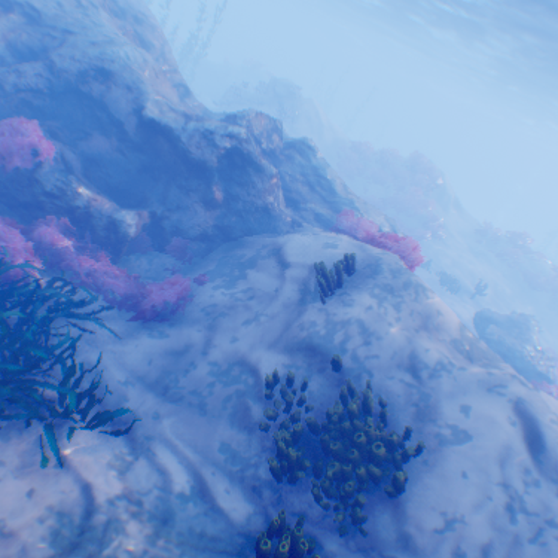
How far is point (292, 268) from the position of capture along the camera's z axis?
10286mm

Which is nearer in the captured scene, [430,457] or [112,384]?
[430,457]

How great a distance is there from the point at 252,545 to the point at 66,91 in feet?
36.9

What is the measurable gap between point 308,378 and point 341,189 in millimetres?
7942

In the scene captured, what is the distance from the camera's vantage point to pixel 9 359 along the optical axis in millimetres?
7756

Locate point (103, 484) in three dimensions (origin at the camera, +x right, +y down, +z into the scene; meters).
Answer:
(-2.35, 2.72, 6.52)

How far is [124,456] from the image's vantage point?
23.3 feet

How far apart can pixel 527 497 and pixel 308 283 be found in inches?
201

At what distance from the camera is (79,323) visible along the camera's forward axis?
927 centimetres

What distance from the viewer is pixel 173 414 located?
8230mm

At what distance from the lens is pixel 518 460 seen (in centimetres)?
712

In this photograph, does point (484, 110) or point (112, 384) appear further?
point (484, 110)

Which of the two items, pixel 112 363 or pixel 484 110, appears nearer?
pixel 112 363

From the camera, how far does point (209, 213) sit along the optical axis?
1180 cm

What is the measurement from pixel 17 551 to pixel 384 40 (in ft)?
195

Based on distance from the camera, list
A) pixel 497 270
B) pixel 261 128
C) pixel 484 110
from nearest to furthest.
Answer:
1. pixel 261 128
2. pixel 497 270
3. pixel 484 110

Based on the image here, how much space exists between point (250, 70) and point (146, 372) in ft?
136

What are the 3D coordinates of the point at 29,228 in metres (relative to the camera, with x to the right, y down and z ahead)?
(-5.15, -1.07, 9.73)

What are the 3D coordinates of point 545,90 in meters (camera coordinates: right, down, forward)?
(20.50, -14.65, 35.97)

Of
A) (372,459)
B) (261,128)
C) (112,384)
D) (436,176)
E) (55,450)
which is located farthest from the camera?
(436,176)

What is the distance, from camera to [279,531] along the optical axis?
21.9 ft

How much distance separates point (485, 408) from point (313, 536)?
3323 mm

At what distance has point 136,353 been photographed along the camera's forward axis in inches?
358
